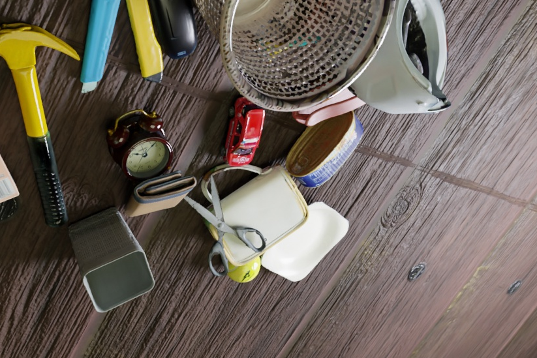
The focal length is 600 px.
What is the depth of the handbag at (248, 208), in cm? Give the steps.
Edge pixels: (217, 166), (251, 259)
True size parallel to the image plane: about 16.6 cm
Apparent size = sqrt((251 - 217)^2 + (259 - 166)^2) = 99 px
Distance from the camera = focal length * true size / apparent size = 600 * 16.6 / 99 = 100.6 cm
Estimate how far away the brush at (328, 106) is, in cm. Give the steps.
Edge pixels: (298, 122), (356, 96)
True size parallel to the image plane: about 10.1 cm
Apparent size = sqrt((356 - 298)^2 + (122 - 96)^2) = 64 px
Distance from the camera = focal length * true size / apparent size = 600 * 10.1 / 64 = 94.7 cm
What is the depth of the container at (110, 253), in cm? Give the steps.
Edge pixels: (90, 215), (128, 301)
True size parallel to the image plane: about 13.7 cm
Apparent size = sqrt((128 - 90)^2 + (301 - 215)^2) = 94 px
Distance from the camera = focal length * true size / apparent size = 600 * 13.7 / 94 = 87.4 cm
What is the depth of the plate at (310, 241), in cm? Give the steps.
Edge pixels: (335, 210), (276, 274)
True size parallel to the image plane: about 16.4 cm
Apparent size = sqrt((335 - 276)^2 + (274 - 210)^2) = 87 px
Distance from the camera = focal length * true size / apparent size = 600 * 16.4 / 87 = 113.1 cm
